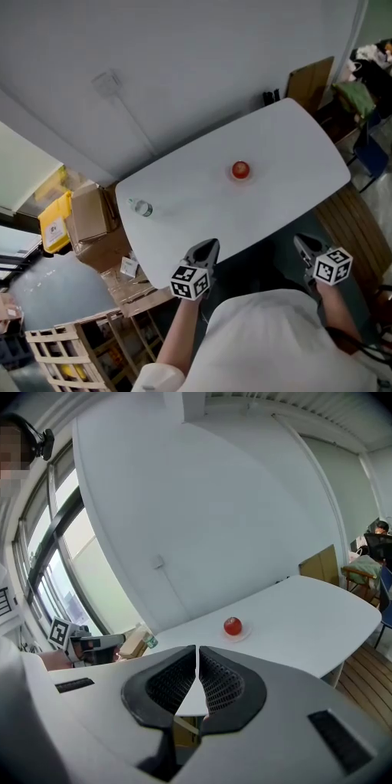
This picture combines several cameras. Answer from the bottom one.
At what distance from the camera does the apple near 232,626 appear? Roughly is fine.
46 centimetres.

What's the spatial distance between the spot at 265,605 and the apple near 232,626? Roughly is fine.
24 centimetres.

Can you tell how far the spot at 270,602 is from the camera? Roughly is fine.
54 centimetres.

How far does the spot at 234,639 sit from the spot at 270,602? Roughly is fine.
28 centimetres.

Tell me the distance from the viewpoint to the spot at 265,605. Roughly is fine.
55 centimetres.

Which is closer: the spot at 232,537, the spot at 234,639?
The spot at 234,639.

